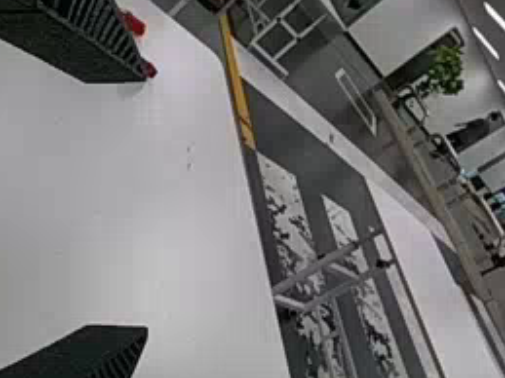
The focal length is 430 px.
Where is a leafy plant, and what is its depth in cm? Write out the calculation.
Pixel: (443, 82)
Edges: (440, 45), (440, 92)
Apparent size = 92 − 45 = 47 px
Real size ≈ 81.0 cm
Distance from the camera = focal length × real size ÷ apparent size = 430 × 81.0 ÷ 47 = 741.1 cm
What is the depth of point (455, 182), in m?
7.326
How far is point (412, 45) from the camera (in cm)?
750.4
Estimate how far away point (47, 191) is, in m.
0.425
